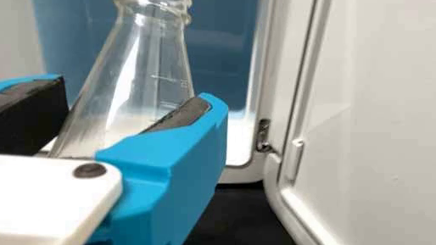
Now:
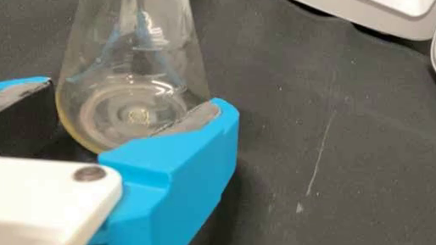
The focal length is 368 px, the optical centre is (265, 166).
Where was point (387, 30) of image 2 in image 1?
[222, 182]
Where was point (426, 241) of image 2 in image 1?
out of view
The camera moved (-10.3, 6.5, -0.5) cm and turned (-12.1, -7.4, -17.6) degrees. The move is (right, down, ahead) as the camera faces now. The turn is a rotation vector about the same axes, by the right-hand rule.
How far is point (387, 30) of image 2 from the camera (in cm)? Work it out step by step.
Match in image 1: (222, 182)
Lens distortion: small
Corrected for the turn = (222, 182) rotated by (12.1, 7.4, 17.6) degrees = (278, 98)
Shift in x = 278 − 387 = -109 px
Pixels from centre = 278 − 265 = 13 px
Depth = (focal length × move right − pixels from centre × move ahead) ÷ shift = (368 × (-10.3) − 13 × (-0.5)) ÷ (-109) = (-3790.4 − (-6.5)) ÷ (-109) = -3783.9 ÷ (-109) = 34.7 cm
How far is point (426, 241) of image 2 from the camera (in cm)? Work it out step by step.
Match in image 1: out of view, so can't triangulate
Depth by eye ≈ 21.8 cm
